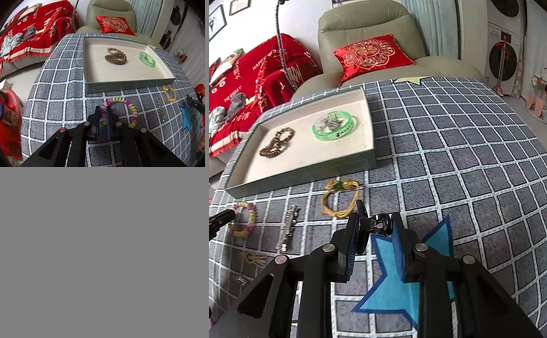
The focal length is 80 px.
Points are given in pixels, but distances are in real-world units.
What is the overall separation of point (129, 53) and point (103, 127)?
257 mm

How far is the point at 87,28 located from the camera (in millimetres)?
576

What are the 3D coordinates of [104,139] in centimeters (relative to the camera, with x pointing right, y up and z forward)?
(0.2, -8.3, 10.8)

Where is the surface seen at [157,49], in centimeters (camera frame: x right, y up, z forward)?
(37.0, 26.5, 40.1)

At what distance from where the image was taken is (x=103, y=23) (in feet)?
2.237

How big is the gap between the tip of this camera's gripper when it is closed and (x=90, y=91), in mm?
39

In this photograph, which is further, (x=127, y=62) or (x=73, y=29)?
(x=73, y=29)

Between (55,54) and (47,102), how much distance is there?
0.524ft

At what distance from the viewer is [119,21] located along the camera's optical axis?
693 mm

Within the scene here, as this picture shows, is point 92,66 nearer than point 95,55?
Yes

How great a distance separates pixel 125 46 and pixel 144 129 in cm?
31.8

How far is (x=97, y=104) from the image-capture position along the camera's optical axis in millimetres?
142

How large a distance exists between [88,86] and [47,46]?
85.1cm

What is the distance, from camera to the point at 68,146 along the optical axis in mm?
57

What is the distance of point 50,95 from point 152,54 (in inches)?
15.53

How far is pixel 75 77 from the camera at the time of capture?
0.171 metres

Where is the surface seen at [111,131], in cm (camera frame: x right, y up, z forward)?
(0.8, -4.4, 7.1)

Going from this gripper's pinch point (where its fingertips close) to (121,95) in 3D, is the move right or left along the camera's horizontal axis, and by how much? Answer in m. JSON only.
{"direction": "right", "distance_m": 0.037}

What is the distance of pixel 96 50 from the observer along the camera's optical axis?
0.241 metres

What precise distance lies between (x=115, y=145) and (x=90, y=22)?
119.2cm

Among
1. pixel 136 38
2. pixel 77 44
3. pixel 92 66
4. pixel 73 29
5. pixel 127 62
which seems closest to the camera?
pixel 92 66

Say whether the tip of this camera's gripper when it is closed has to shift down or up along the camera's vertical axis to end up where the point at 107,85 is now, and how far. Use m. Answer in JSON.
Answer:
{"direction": "up", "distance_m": 0.039}

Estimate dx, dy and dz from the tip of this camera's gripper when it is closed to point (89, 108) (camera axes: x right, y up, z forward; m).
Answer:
(-0.025, -0.002, 0.006)

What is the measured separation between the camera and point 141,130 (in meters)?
0.064

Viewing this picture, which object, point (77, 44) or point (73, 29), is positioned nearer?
point (77, 44)

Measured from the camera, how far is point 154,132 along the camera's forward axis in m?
0.119

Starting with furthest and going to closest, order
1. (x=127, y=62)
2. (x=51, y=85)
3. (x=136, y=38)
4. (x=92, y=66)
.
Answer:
(x=136, y=38) > (x=127, y=62) > (x=92, y=66) > (x=51, y=85)
